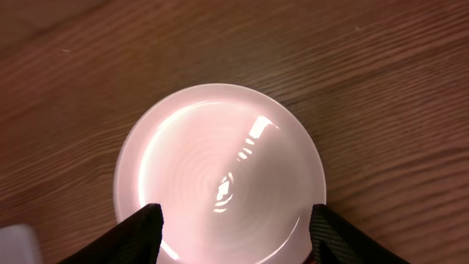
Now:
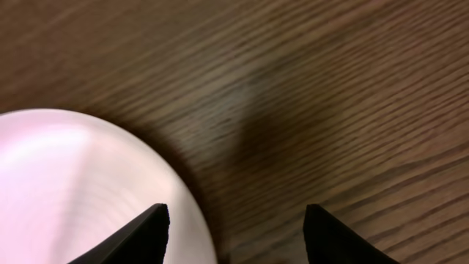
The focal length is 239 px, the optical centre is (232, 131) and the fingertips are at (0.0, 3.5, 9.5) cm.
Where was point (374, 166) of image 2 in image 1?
[431, 147]
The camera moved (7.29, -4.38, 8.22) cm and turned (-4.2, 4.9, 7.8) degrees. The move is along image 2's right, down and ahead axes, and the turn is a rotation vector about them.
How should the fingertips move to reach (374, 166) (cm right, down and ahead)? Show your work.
In image 1: (431, 147)
Lens distortion: small
With the camera's turn undone = (431, 147) rotated by (4.2, -4.9, -7.8) degrees = (398, 105)
Parallax in y = 105 - 166 = -61 px
Pixels from centre = 105 - 131 = -26 px
Depth = (focal length · move down - pixels from centre · move ahead) / parallax = (239 · (-4.38) - (-26) · 8.22) / (-61) = (-1046.82 - (-213.72)) / (-61) = -833.1 / (-61) = 13.7 cm
Right of the camera = (x - centre x) · depth / focal length = (374 - 232) · 13.7 / 239 = 8.1 cm
Down from the camera = (y - centre y) · depth / focal length = (166 - 131) · 13.7 / 239 = 2.0 cm
Offset = (right, down, depth) - fingertips = (8.1, 2.0, 13.7) - (0.0, 3.5, 9.5) = (8.1, -1.5, 4.2) cm
Between the fingers? no
